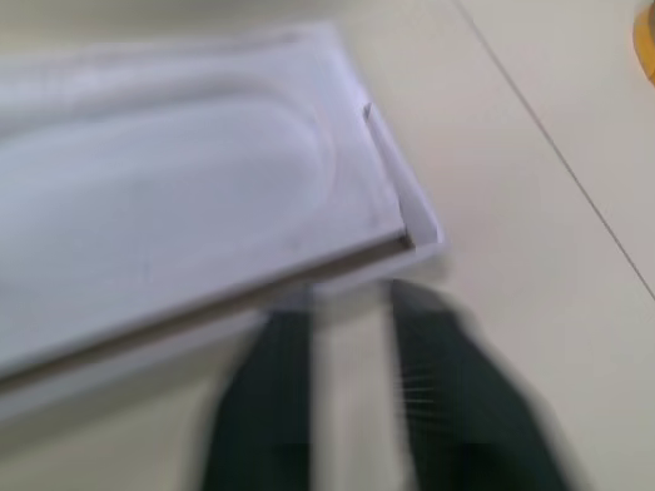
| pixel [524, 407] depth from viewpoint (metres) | 0.069 |
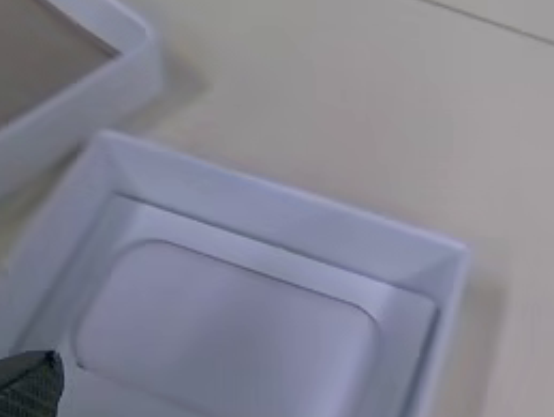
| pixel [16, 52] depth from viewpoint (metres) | 0.277 |
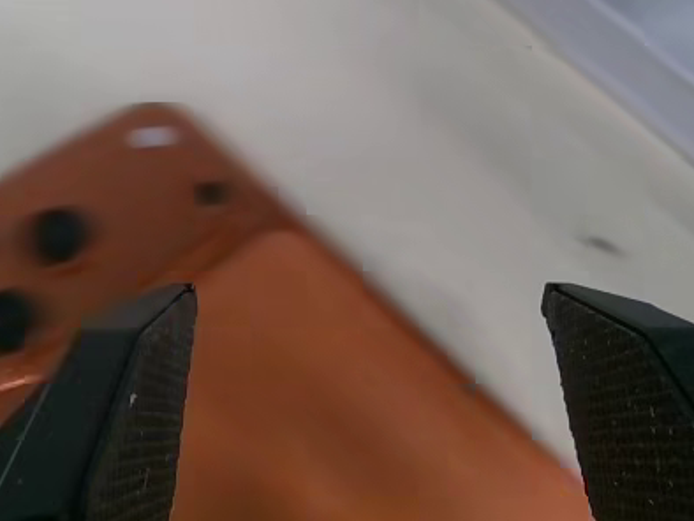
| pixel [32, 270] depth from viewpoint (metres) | 0.136 |
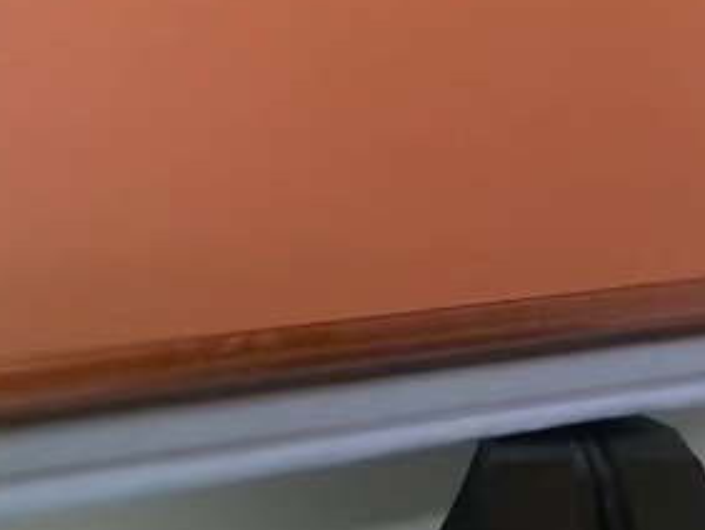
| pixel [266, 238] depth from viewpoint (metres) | 0.080 |
